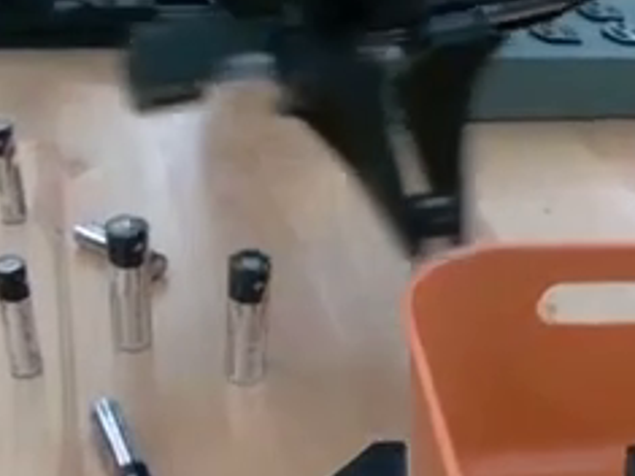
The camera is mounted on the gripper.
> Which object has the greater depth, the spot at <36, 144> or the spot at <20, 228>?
the spot at <36, 144>
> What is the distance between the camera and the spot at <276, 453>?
0.283 m
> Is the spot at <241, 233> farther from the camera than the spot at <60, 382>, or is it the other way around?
the spot at <241, 233>
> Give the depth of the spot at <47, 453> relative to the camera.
0.281 m
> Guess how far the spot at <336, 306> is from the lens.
0.352 m
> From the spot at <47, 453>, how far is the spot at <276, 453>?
0.071 m
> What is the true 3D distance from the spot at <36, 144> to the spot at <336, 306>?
0.191 m
